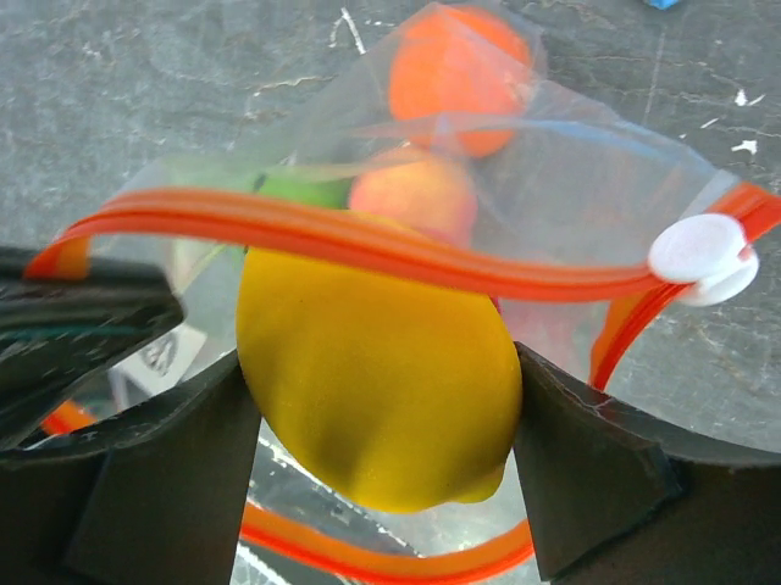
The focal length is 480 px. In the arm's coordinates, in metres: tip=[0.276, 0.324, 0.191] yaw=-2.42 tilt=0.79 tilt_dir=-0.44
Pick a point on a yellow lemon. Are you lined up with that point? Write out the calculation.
Yellow lemon: pixel (383, 378)
Spot straight below the gripper: (384, 347)
Offset right in the picture ≈ 0.017 m
Offset up in the picture ≈ 0.005 m (measured parallel to the ground, though from here the point appears below the landing spot)
Picture right, in the arm's axes = (cos(yaw), sin(yaw)) = (cos(-2.42), sin(-2.42)) = (-0.751, -0.661)
Picture up, in the arm's axes = (-sin(yaw), cos(yaw)) = (0.661, -0.751)
Move = offset right * picture right + offset up * picture up = 0.017 * (-0.751, -0.661) + 0.005 * (0.661, -0.751) = (-0.009, -0.015) m
Goal = tip + move = (0.276, 0.324) + (-0.009, -0.015) = (0.267, 0.309) m
Length of the move = sqrt((-0.009)^2 + (-0.015)^2) = 0.017 m
Lined up (within 0.02 m)? 0.017 < 0.02, so yes
